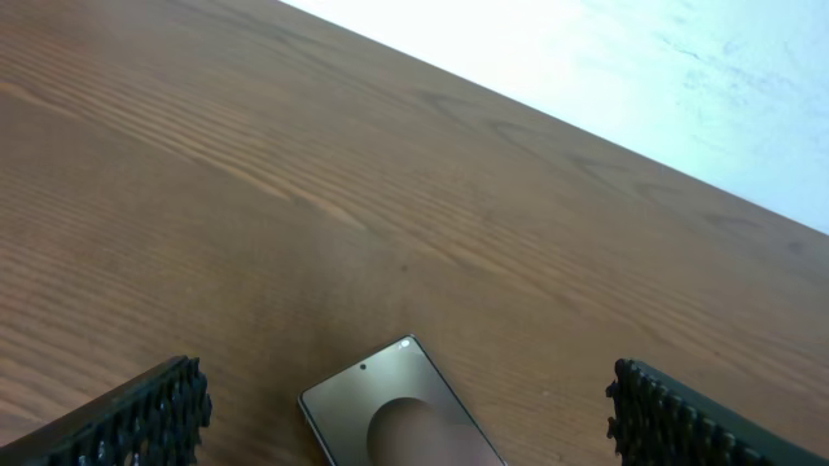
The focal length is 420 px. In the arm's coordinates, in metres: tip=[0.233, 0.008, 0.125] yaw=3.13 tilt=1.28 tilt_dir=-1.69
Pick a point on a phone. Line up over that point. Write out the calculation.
Phone: at (386, 414)
Where the gripper would land: below the image
Error right in the image ≈ 0.029 m
Error up in the image ≈ 0.048 m
Image right, in the arm's axes = (cos(yaw), sin(yaw)) = (cos(3.13), sin(3.13)) = (-1.000, 0.012)
Image up, in the arm's axes = (-sin(yaw), cos(yaw)) = (-0.012, -1.000)
Move = error right * image right + error up * image up = 0.029 * (-1.000, 0.012) + 0.048 * (-0.012, -1.000) = (-0.030, -0.048) m
New position = tip + move = (0.233, 0.008) + (-0.030, -0.048) = (0.203, -0.040) m
Distance to move = sqrt((-0.030)^2 + (-0.048)^2) = 0.057 m
Lined up before the move (within 0.02 m)? 0.057 >= 0.02, so no
